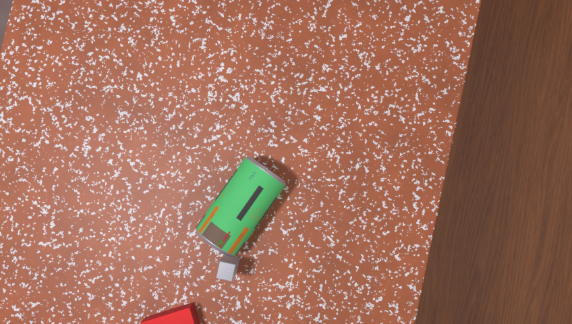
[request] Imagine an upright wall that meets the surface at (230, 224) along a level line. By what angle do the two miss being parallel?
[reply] 83°
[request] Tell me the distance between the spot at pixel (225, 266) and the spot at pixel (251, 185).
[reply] 11.0 centimeters
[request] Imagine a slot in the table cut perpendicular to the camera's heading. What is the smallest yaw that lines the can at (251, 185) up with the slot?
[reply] 55°
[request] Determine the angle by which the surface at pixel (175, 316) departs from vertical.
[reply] 90°
